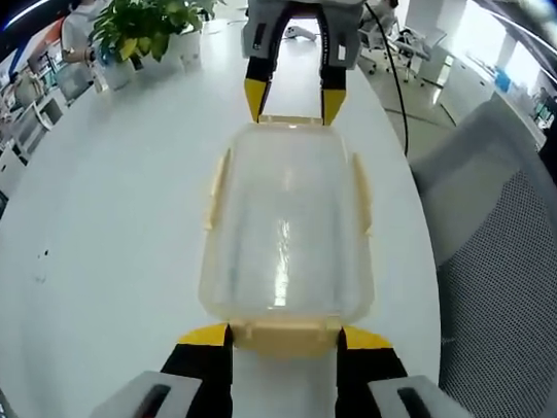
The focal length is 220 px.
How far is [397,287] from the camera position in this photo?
194 mm

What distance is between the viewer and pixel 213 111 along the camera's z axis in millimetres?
354

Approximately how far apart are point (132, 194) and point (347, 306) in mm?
306

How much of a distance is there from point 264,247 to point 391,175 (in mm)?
207

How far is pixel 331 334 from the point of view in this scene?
0.329 feet

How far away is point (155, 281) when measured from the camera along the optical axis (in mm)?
200

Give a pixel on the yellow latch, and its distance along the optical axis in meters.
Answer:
(285, 337), 0.104 meters

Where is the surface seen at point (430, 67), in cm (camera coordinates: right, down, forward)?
(243.2, -240.8, 234.5)

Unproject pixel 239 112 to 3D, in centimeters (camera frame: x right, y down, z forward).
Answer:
(-6.8, -16.7, 34.8)

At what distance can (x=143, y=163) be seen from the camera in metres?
0.294

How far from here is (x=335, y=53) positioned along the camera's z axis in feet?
0.479

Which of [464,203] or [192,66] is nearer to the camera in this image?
[464,203]

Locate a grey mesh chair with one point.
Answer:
(497, 258)

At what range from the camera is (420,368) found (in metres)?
0.144

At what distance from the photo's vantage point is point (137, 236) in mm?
228

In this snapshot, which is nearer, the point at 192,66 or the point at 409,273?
the point at 409,273

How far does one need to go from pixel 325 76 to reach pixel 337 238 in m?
0.149

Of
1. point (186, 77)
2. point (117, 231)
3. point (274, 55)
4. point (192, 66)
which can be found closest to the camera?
point (274, 55)

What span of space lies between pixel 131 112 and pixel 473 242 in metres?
0.680
